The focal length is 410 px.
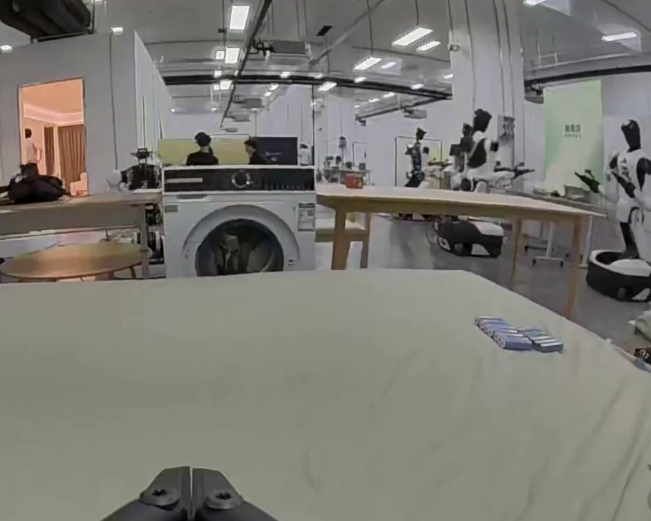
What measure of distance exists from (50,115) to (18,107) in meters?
0.567

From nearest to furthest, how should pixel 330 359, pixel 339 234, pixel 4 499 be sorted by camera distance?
pixel 4 499 → pixel 330 359 → pixel 339 234

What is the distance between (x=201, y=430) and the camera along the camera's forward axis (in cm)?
39.7

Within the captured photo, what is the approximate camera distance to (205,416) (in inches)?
16.59

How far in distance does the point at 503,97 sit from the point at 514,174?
2.862 metres

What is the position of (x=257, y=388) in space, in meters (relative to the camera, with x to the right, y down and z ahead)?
(-0.081, 0.162, 0.498)

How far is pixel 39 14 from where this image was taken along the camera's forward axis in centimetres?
388.9

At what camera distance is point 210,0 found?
23.978 feet

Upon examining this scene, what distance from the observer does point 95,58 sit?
5114 millimetres

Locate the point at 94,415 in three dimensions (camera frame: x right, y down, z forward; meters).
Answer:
(-0.252, 0.177, 0.384)

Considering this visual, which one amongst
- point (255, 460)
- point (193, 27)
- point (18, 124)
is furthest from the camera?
point (193, 27)

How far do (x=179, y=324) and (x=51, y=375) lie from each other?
25.9cm

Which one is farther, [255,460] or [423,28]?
[423,28]

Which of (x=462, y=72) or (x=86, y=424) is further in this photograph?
(x=462, y=72)

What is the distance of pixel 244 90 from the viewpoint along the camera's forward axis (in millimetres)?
7784

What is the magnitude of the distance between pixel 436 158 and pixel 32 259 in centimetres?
653.9

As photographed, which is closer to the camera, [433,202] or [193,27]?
[433,202]

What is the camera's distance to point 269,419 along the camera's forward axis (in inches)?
17.04

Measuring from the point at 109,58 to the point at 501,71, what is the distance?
623.2cm

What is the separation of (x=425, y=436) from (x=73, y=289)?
83.8 cm

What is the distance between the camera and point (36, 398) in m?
0.386

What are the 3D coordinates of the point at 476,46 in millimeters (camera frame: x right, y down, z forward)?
(2675, -3396, 6029)

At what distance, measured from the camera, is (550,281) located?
12.060 ft
